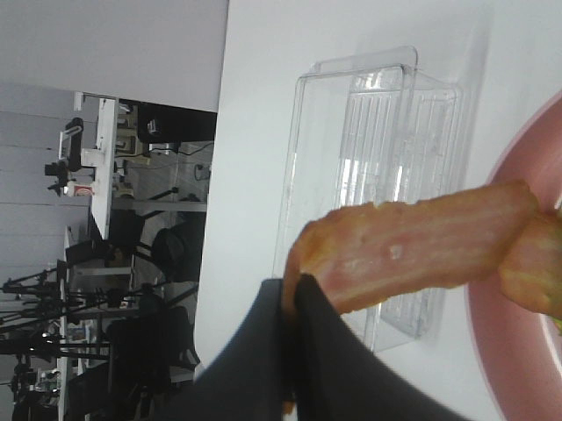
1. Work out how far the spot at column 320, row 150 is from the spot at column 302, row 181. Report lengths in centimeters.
3.9 centimeters.
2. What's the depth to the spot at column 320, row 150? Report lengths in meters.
0.412 meters.
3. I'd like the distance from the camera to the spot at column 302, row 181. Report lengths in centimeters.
39.3 centimeters.
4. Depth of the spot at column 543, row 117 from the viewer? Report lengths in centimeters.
20.0 centimeters.
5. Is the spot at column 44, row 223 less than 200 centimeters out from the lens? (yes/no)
No.
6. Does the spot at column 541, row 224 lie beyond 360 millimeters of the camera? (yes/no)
No.
